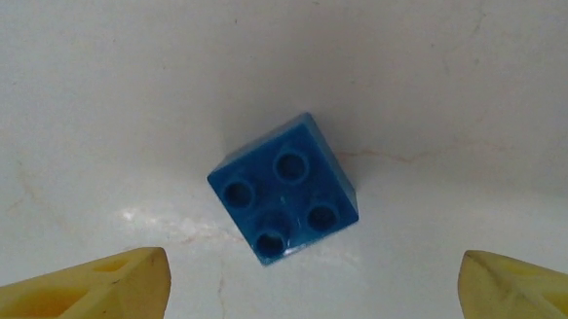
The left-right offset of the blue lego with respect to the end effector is 0.008m to the left.
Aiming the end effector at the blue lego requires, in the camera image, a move up.
